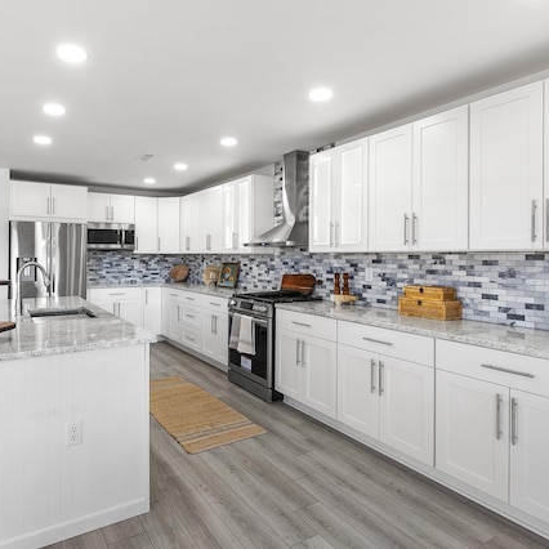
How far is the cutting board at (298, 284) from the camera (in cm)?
426.6
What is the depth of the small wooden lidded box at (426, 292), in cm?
285.7
